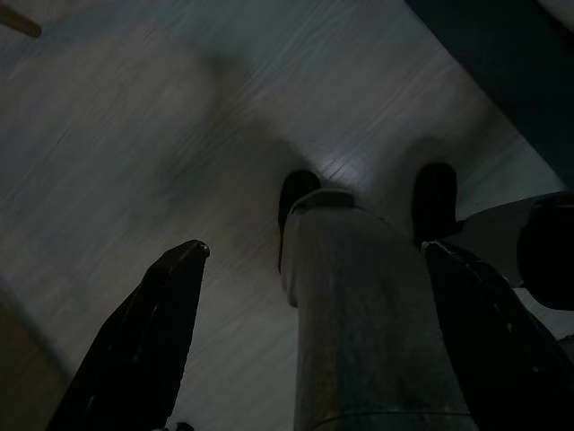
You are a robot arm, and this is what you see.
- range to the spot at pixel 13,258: 65.1 centimeters
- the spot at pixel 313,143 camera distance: 60.5 centimeters
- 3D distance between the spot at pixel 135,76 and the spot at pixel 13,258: 39.3 centimeters
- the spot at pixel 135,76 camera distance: 58.4 centimeters
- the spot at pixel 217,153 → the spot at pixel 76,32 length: 28.3 centimeters
